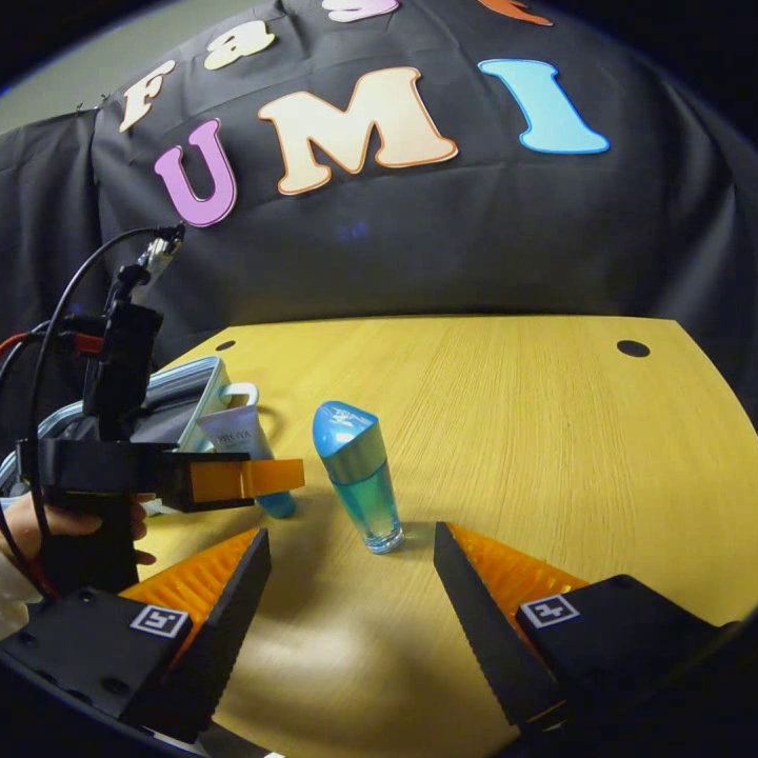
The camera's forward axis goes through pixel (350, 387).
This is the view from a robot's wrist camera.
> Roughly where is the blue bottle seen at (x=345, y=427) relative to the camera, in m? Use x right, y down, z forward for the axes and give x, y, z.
(0.000, 0.022, 0.170)
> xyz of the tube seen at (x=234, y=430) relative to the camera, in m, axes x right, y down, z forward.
(-0.084, 0.034, 0.240)
